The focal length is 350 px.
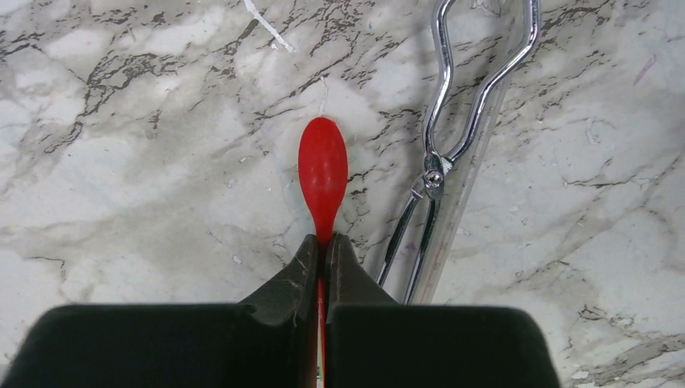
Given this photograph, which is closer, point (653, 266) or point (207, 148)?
point (207, 148)

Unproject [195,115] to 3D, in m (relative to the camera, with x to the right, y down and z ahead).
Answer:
(-0.058, -0.032, 0.135)

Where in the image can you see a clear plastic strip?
(449,223)

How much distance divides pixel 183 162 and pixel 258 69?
1.92 inches

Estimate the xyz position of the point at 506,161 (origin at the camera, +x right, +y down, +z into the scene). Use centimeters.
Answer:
(6.6, -1.5, 14.3)

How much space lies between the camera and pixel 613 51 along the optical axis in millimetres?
128

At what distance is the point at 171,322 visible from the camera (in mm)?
33

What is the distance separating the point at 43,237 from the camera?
0.502 ft

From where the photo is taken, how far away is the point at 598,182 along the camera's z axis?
5.78 inches

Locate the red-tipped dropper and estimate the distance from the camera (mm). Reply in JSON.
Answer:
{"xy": [323, 170], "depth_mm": 130}

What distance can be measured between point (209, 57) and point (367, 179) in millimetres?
76

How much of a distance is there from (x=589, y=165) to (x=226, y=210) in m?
0.153

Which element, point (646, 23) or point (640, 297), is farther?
point (640, 297)

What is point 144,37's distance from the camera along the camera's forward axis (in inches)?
4.92

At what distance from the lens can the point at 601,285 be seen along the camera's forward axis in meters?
0.166

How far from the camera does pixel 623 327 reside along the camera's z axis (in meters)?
0.175

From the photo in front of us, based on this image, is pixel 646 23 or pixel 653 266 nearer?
pixel 646 23

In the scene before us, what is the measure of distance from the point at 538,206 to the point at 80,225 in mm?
199

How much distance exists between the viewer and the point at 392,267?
0.527ft
